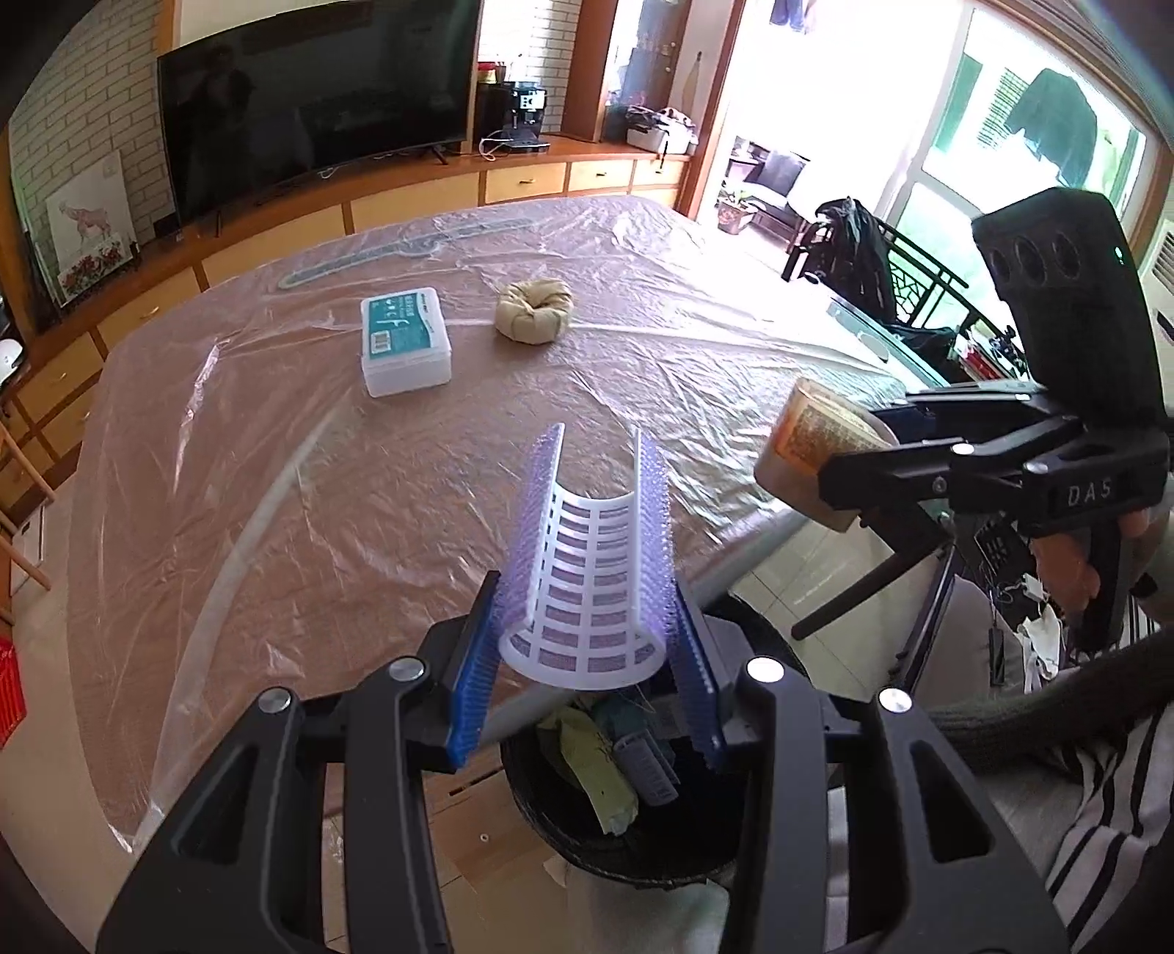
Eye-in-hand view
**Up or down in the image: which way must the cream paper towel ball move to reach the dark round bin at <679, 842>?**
down

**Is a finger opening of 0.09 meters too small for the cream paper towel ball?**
nope

